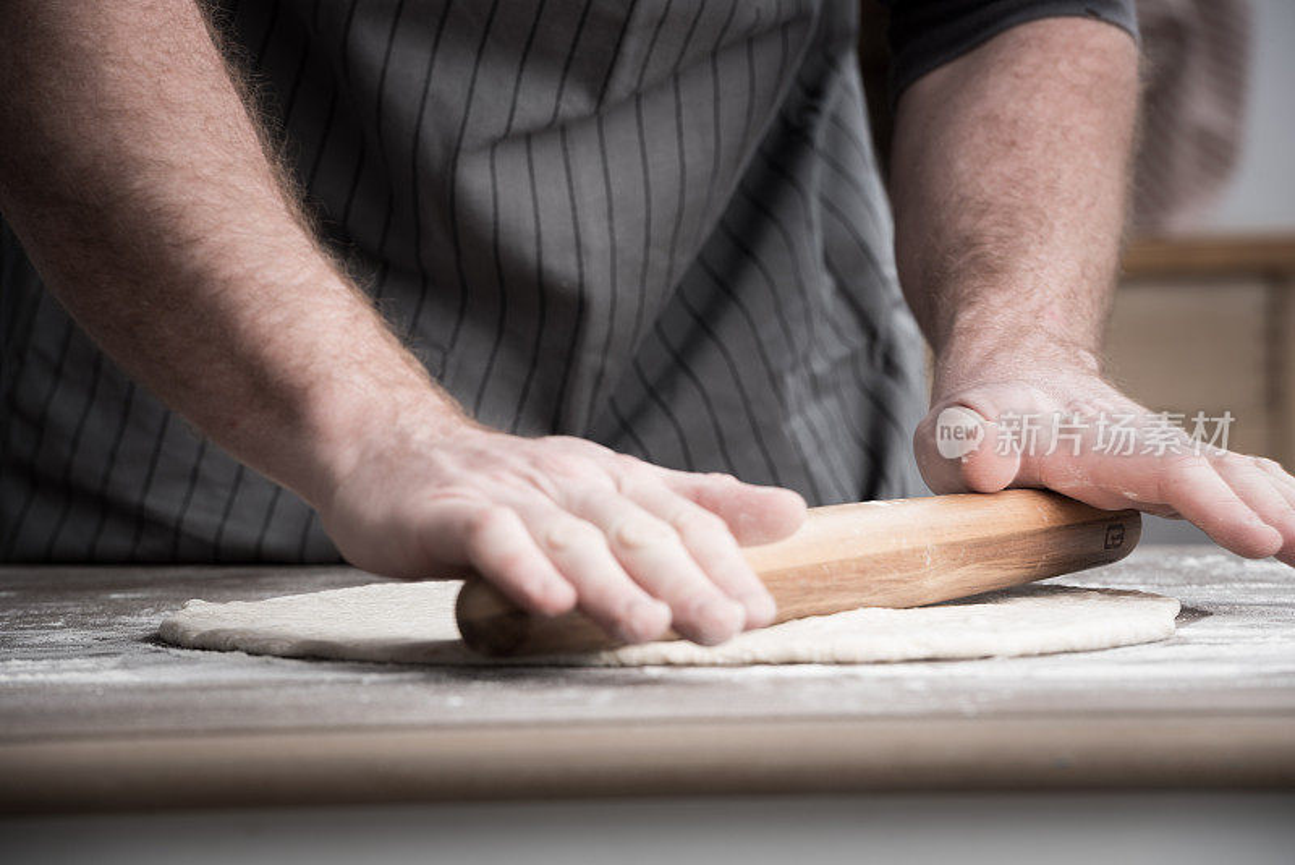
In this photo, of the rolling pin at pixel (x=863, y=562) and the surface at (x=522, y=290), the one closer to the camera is the rolling pin at pixel (x=863, y=562).
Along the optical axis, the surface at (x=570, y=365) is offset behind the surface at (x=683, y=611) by 40.4 centimetres.
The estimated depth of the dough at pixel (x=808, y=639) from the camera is 61.0 centimetres.
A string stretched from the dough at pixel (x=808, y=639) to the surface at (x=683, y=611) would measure 6.1 centimetres.
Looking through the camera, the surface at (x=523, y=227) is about 93.9 centimetres away.
